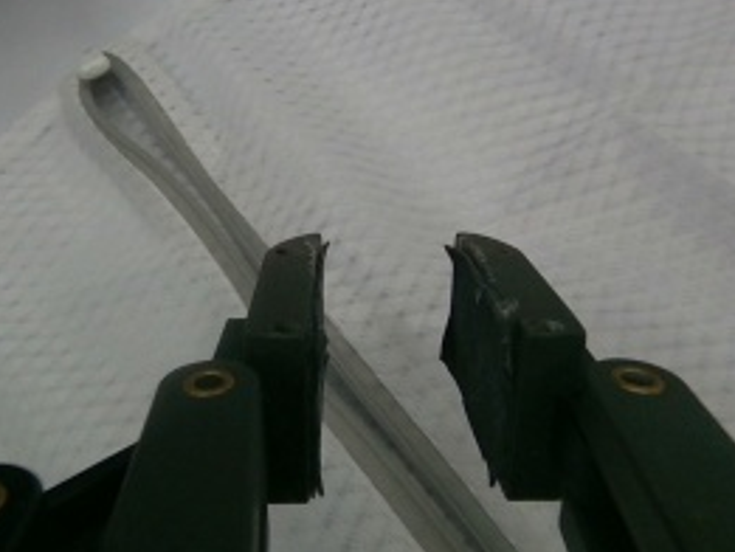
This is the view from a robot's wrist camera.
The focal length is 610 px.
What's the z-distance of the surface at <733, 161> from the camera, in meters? 0.163 meters.
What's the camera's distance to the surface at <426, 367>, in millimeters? 152 millimeters, roughly.
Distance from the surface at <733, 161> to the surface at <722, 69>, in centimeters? It comes to 3.1 centimeters.
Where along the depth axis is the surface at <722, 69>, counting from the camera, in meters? Roughly 0.175 meters from the viewpoint.
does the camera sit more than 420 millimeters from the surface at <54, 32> no
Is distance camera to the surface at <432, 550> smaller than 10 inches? yes
